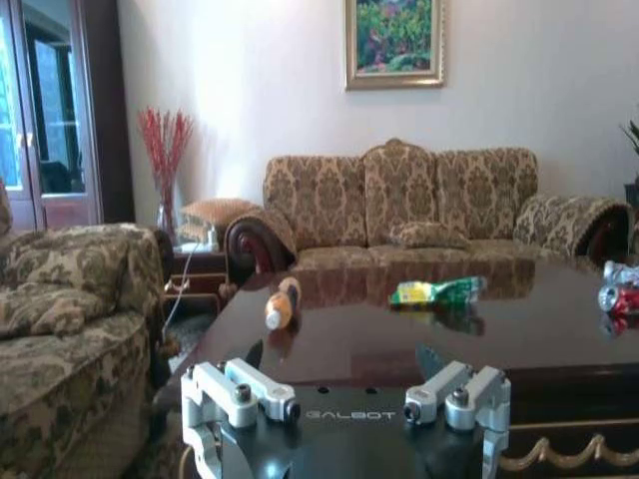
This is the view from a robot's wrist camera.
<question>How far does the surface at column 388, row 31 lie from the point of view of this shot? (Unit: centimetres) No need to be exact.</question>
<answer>260 centimeters or so.</answer>
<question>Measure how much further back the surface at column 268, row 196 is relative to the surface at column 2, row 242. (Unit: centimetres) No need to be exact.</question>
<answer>By about 111 centimeters.</answer>
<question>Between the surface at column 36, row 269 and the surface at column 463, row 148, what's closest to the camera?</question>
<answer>The surface at column 36, row 269 is nearer.</answer>
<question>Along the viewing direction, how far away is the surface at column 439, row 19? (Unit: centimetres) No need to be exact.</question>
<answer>I'd estimate 259 centimeters.</answer>
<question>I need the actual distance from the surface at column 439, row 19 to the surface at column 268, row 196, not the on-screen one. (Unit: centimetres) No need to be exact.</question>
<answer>roughly 173 centimeters</answer>
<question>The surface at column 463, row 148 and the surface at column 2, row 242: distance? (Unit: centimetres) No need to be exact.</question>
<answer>About 288 centimeters, straight-line.</answer>
